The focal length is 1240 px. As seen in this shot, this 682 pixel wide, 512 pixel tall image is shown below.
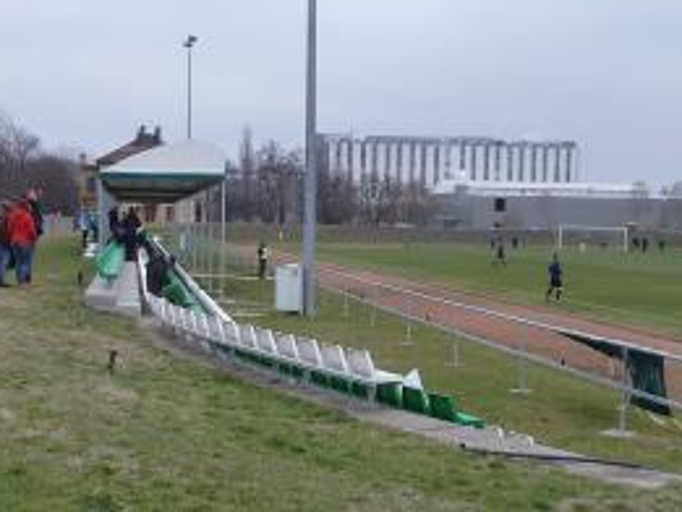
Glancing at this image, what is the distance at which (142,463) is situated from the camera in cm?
811

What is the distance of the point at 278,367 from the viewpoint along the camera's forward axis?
45.2 ft

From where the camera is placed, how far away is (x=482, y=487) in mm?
8064

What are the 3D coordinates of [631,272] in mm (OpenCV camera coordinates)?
(12958, 786, 55973)

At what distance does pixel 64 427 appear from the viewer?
364 inches

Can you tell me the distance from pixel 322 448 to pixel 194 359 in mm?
5848

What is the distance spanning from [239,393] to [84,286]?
14794 millimetres

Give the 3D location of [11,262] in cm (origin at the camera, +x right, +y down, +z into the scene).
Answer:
(-715, 15, 2681)

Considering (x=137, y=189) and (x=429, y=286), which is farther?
(x=429, y=286)

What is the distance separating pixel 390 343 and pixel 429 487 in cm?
1316

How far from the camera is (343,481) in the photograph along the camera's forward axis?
8088 millimetres

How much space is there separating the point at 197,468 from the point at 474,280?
3998 cm

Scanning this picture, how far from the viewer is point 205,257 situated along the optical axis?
39682 millimetres

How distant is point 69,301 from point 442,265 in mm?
41627

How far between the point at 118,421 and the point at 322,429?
1.70 m

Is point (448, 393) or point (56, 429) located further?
point (448, 393)

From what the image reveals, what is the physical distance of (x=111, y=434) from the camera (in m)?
9.06

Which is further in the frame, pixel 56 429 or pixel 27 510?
pixel 56 429

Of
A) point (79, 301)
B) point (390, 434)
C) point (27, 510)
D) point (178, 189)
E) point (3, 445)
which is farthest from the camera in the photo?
point (178, 189)

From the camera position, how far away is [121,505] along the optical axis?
22.8 feet

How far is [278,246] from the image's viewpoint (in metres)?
78.1

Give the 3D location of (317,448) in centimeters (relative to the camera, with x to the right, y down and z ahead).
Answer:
(-18, 145, 930)

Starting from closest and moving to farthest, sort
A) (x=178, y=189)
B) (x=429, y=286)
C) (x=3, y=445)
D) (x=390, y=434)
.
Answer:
(x=3, y=445) < (x=390, y=434) < (x=178, y=189) < (x=429, y=286)
